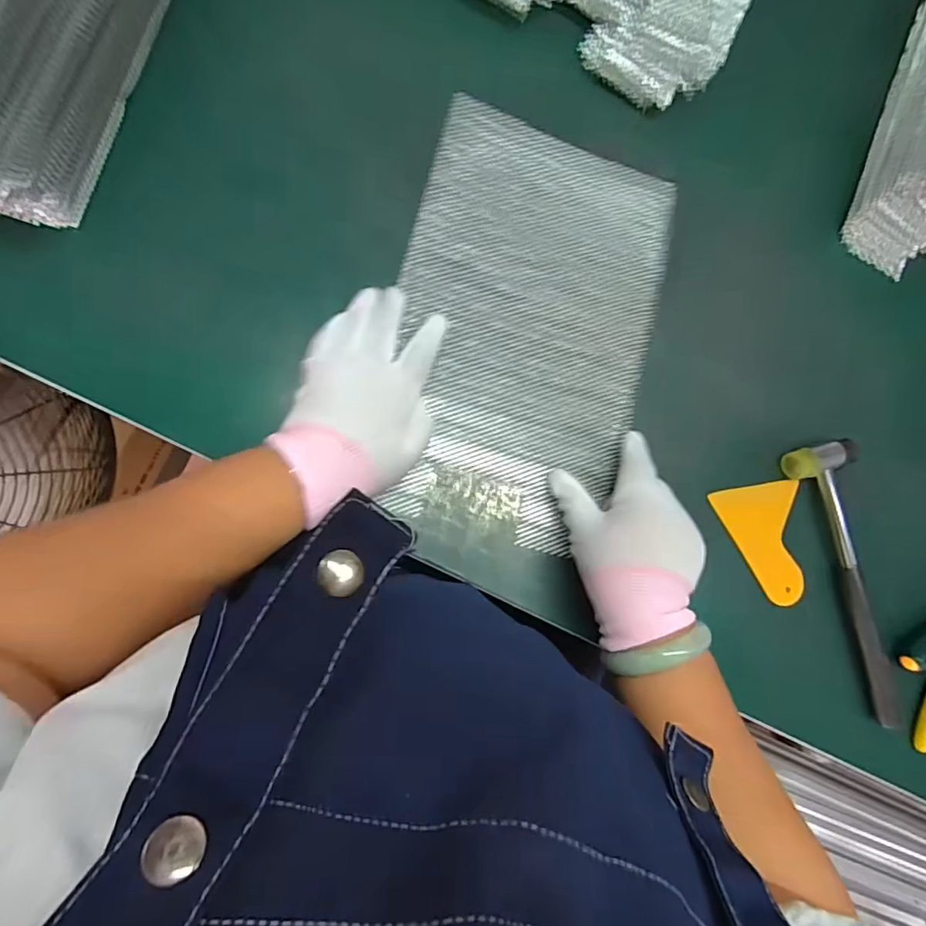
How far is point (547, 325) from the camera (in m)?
0.397
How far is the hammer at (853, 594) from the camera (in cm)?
43.6
